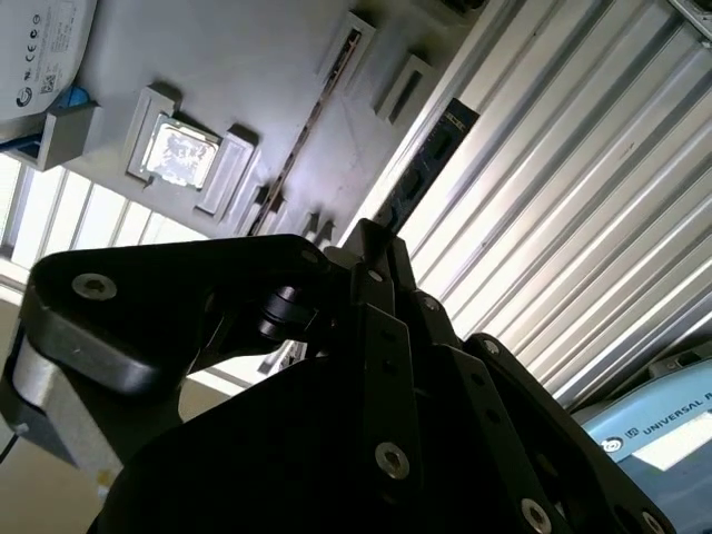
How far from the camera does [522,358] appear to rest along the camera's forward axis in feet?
1.127

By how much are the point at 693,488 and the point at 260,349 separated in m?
0.444

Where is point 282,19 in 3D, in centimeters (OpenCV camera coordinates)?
(-3.8, -12.7, 22.6)

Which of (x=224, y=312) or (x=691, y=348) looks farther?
(x=691, y=348)

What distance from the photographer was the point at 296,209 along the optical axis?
0.906 feet

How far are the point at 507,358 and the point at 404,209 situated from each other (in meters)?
0.060

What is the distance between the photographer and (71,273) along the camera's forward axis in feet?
0.241

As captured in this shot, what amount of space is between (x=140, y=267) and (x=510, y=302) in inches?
11.16

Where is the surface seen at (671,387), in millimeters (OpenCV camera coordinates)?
(227, 87, 312)

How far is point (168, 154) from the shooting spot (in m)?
0.249

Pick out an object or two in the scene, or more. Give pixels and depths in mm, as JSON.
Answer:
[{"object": "ram", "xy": [308, 127], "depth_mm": 251}]

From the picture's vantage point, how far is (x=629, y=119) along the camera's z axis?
256 mm

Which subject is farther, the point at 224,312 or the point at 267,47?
the point at 267,47

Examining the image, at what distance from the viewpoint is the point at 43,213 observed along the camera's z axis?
0.284 m

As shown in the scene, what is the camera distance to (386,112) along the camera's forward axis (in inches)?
9.44

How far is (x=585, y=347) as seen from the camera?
34.0 centimetres

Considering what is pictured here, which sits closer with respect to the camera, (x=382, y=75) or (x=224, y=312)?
(x=224, y=312)

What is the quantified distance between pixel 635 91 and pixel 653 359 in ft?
0.705
